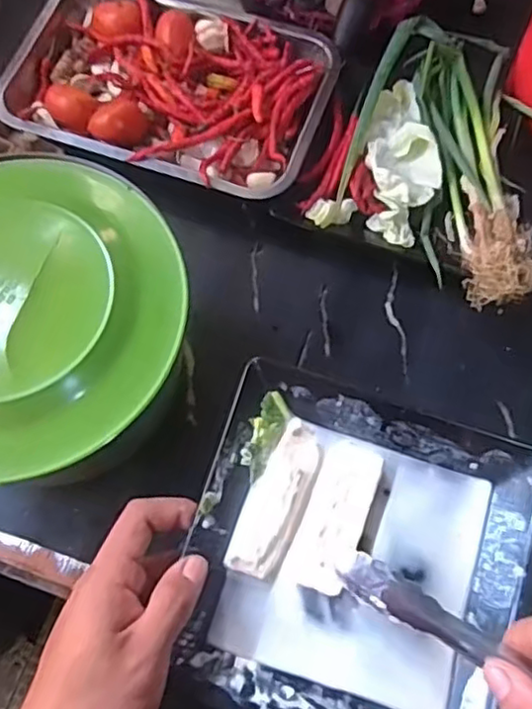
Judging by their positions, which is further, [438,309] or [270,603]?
[438,309]

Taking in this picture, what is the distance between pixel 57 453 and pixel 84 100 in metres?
0.388

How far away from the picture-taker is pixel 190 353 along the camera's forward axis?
56.3 cm

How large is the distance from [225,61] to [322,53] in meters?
0.097

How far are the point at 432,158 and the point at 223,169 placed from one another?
7.72 inches

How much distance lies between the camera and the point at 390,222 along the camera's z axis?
1.955 feet

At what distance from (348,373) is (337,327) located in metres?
0.043

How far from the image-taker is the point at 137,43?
2.145ft

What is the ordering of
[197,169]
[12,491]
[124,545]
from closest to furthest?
[124,545]
[12,491]
[197,169]

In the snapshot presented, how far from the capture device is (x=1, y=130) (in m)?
0.608

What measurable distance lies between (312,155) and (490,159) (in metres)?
0.164

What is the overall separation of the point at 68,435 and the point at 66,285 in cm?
9.5

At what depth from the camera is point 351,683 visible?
38.4 cm

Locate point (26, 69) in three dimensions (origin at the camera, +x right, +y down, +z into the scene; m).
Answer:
(-0.237, -0.282, 0.647)

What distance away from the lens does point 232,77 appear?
0.629 metres

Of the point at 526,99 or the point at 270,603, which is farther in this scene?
the point at 526,99

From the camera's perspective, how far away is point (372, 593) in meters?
0.357

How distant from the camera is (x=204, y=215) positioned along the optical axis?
0.591 m

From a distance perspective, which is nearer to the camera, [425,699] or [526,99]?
[425,699]

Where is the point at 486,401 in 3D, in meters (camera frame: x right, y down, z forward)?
(0.186, 0.040, 0.549)

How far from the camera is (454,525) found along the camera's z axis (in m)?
0.406

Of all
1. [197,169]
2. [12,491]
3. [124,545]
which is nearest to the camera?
[124,545]

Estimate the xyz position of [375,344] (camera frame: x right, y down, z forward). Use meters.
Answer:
(0.097, -0.009, 0.575)
